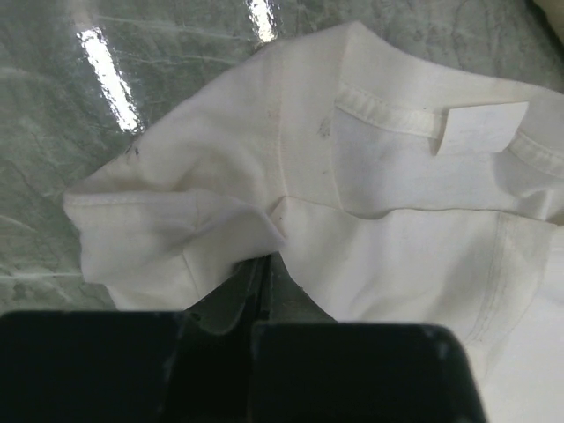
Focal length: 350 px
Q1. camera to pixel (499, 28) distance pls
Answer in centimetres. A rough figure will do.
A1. 14 centimetres

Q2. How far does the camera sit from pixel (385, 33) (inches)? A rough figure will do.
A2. 5 inches

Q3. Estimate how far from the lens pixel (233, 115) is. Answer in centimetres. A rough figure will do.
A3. 13 centimetres

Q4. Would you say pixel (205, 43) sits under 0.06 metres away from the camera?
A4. no

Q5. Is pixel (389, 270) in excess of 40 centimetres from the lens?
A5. no

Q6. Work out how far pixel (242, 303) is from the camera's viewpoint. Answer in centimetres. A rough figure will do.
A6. 9 centimetres

